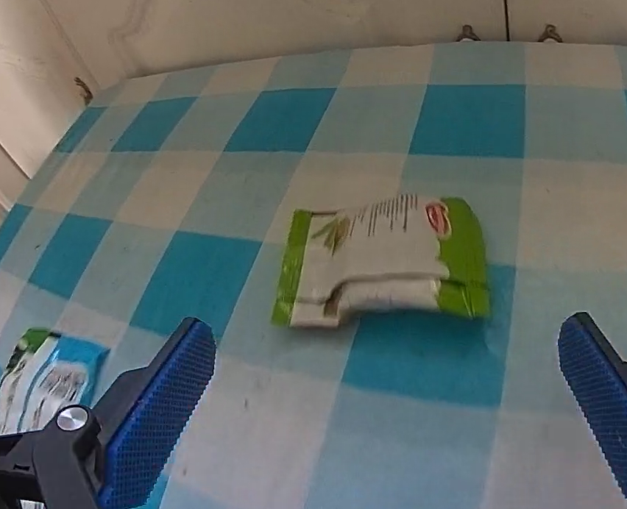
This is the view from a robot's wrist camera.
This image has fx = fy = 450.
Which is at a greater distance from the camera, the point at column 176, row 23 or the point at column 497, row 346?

the point at column 176, row 23

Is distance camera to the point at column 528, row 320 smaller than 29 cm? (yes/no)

yes

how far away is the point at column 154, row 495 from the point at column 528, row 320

approximately 15.9 cm

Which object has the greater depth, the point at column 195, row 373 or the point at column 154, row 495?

the point at column 154, row 495

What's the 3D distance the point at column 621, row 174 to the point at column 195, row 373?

approximately 18.3 cm

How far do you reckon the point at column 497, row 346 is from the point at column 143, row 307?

approximately 16.0 cm

